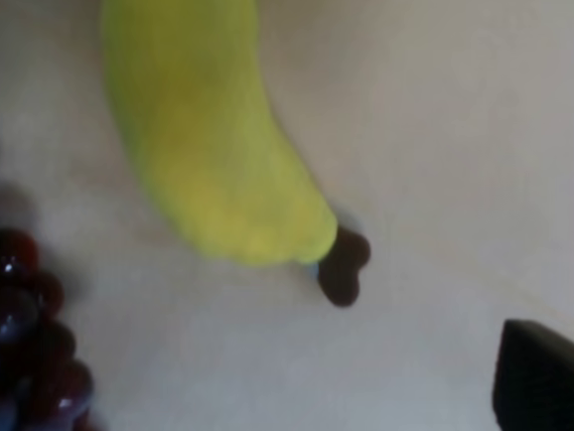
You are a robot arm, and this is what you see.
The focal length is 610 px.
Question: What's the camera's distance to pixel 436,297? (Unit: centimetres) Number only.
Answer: 23.8

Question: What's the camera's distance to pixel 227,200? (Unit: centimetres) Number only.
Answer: 17.5

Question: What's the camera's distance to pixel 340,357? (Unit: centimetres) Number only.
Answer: 23.9

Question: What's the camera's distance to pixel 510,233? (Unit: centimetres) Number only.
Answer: 23.5

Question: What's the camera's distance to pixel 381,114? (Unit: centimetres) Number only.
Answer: 21.8

